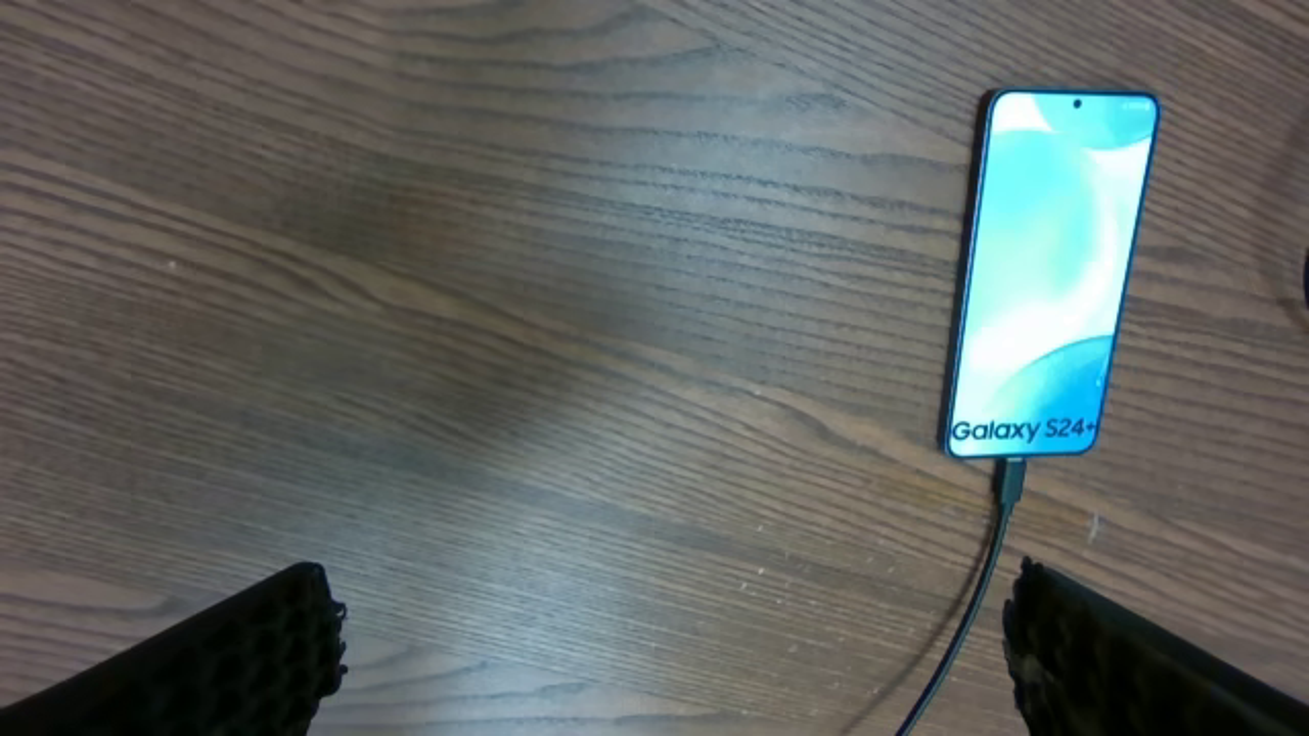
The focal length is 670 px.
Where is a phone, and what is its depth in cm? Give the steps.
Position in the image: (1060, 172)
Edge pixels: (1023, 455), (1075, 91)
Span in pixels = sqrt((1075 - 1023)**2 + (455 - 91)**2) = 368 px
Physical span ~ 15.6 cm
Distance from the camera = focal length * physical span / span in pixels = 670 * 15.6 / 368 = 28.4 cm
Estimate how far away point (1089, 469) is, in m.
0.321
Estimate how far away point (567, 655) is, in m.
0.311
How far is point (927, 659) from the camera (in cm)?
33.8
